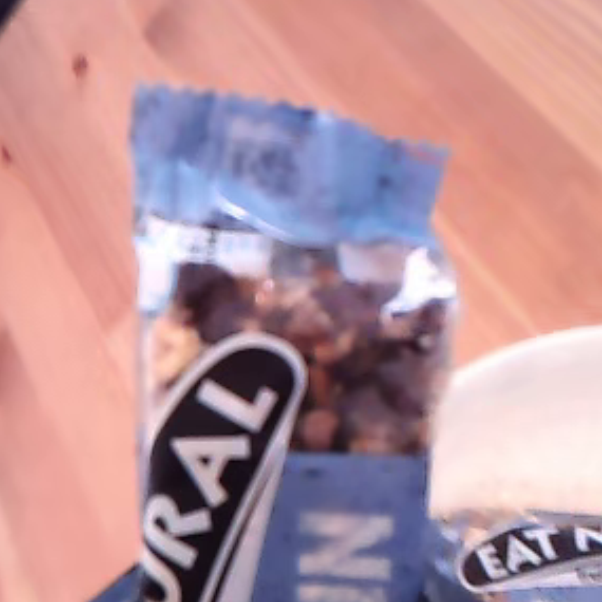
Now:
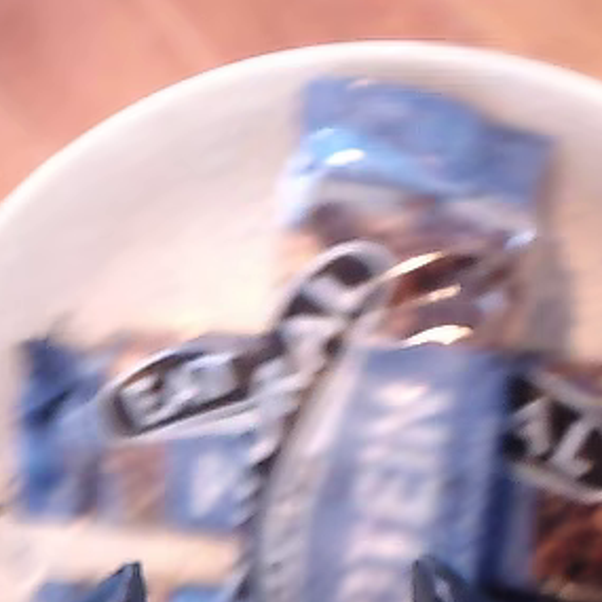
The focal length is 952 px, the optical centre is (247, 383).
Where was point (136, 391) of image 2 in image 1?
[487, 552]
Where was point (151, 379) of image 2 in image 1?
[499, 543]
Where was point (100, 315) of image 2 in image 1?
[450, 495]
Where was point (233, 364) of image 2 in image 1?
[559, 537]
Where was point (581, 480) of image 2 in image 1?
out of view
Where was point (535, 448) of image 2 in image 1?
out of view
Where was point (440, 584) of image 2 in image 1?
on the gripper
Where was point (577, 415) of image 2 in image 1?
out of view
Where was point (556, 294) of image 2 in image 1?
out of view
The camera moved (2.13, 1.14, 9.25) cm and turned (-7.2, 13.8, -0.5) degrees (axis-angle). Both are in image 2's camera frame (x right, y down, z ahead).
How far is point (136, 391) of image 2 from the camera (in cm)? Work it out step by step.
Same point in image 1: (487, 552)
Lens distortion: small
Without the rotation = (487, 552) rotated by (7.2, -13.8, 0.5) degrees = (250, 428)
Parallax in x = 250 − 136 = 114 px
Pixels from centre = 250 − 247 = 3 px
Depth = (focal length × move right − pixels from centre × move ahead) / parallax = (952 × 2.13 − 3 × 9.25) / 114 = (2027.76 − 27.75) / 114 = 2000.01 / 114 = 17.5 cm
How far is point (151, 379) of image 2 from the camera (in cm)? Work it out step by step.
Same point in image 1: (499, 543)
Lens distortion: small
Without the rotation = (499, 543) rotated by (7.2, -13.8, 0.5) degrees = (261, 419)
Parallax in x = 261 − 151 = 110 px
Pixels from centre = 261 − 247 = 14 px
Depth = (focal length × move right − pixels from centre × move ahead) / parallax = (952 × 2.13 − 14 × 9.25) / 110 = (2027.76 − 129.5) / 110 = 1898.26 / 110 = 17.3 cm
